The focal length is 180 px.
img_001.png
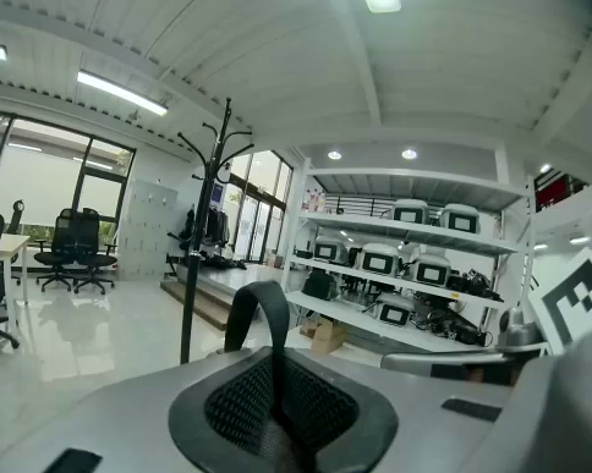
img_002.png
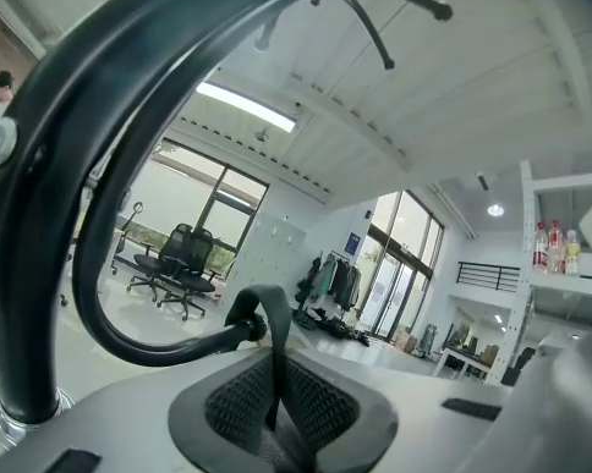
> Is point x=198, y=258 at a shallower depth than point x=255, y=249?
Yes.
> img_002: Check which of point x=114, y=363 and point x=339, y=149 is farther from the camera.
Point x=339, y=149.
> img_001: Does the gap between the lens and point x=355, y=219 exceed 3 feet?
Yes.
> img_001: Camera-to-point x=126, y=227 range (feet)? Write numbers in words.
Eight feet.
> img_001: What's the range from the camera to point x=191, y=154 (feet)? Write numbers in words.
Twelve feet.
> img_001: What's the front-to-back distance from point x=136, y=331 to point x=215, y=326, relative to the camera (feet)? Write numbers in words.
Two feet.
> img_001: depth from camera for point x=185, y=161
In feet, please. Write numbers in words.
Twelve feet.
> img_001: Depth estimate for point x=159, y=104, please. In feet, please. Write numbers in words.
Five feet.
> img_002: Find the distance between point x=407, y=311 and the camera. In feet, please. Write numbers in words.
Sixteen feet.
